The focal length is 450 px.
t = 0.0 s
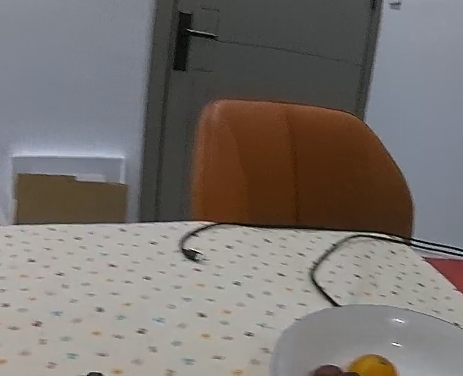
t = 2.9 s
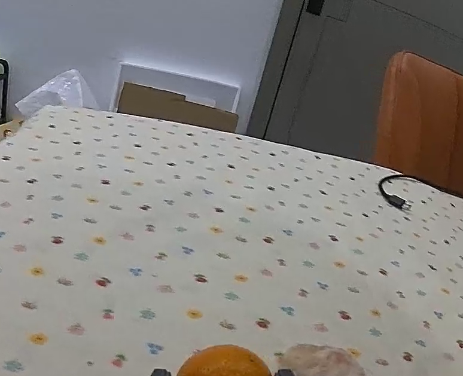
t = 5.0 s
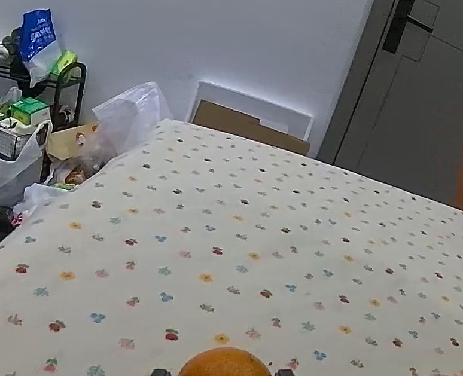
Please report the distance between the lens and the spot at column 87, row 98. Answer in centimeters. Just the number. 183.1
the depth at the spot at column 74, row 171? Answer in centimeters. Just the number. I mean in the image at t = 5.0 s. 166.5
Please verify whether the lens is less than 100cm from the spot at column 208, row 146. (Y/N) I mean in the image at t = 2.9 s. Y
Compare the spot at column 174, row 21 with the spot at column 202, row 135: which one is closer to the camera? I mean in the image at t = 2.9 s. spot at column 202, row 135
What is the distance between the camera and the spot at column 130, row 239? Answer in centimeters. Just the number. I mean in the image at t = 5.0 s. 28.2
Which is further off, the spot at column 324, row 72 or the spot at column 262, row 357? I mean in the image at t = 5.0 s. spot at column 324, row 72
